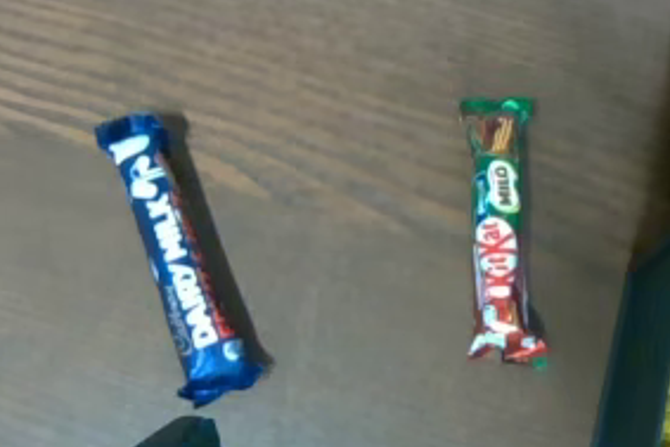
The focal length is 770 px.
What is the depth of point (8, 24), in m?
0.409
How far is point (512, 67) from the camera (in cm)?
42.8
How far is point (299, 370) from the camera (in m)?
0.361
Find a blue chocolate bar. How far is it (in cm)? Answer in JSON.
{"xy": [185, 256], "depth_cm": 34.8}
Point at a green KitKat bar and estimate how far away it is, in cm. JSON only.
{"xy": [498, 225], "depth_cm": 36.7}
